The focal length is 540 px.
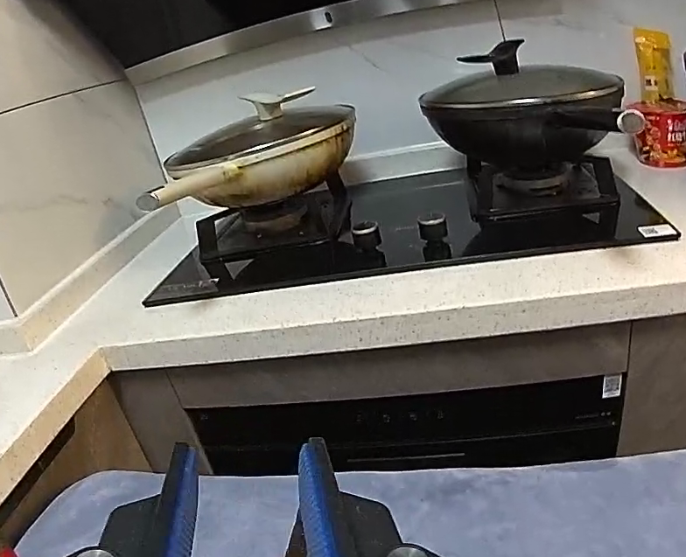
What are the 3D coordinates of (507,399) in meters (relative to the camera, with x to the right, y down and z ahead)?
(0.206, 0.142, 0.634)

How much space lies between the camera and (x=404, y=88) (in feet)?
3.453

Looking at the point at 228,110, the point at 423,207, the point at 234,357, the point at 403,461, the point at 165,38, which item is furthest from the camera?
the point at 228,110

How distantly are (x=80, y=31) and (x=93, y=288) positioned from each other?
1.762 ft

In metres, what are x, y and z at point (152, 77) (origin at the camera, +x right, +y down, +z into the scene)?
(-0.390, -0.441, 1.058)

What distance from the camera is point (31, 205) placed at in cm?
75.8

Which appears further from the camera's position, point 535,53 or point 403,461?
point 535,53

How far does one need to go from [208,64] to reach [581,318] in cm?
89.8

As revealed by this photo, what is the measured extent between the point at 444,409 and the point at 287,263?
1.002 feet

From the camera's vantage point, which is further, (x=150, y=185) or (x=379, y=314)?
(x=150, y=185)

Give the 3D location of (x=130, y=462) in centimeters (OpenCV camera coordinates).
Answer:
(-30.7, 27.0, 72.0)

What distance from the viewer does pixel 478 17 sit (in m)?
0.966

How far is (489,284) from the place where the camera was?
61.0cm

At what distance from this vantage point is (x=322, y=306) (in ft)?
2.118

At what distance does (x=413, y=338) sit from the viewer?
60.0cm

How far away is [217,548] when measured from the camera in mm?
401

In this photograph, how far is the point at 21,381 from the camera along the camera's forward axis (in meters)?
0.628

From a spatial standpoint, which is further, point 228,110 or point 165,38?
point 228,110

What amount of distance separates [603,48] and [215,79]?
2.678 ft

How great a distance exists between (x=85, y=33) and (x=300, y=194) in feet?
1.889

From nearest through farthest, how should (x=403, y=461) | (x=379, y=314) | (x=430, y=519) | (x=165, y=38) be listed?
1. (x=430, y=519)
2. (x=379, y=314)
3. (x=403, y=461)
4. (x=165, y=38)

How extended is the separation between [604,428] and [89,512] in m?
0.622

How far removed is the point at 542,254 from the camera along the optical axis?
646 millimetres
